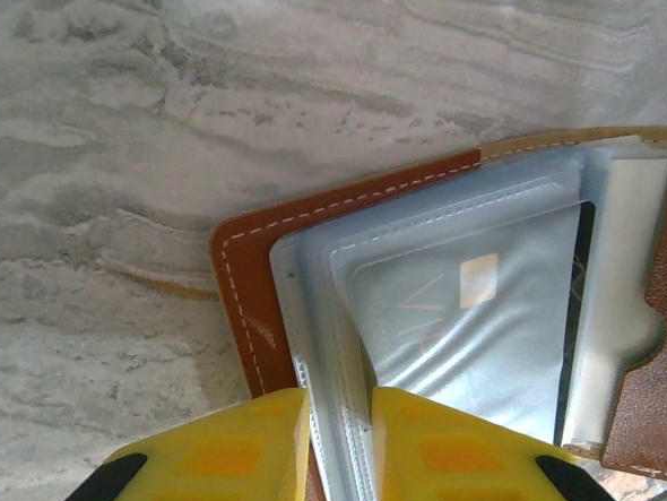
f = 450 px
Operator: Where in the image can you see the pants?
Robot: Not in view.
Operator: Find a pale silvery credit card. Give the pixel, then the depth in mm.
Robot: [475, 335], 98mm
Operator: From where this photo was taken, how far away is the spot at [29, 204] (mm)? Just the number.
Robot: 67
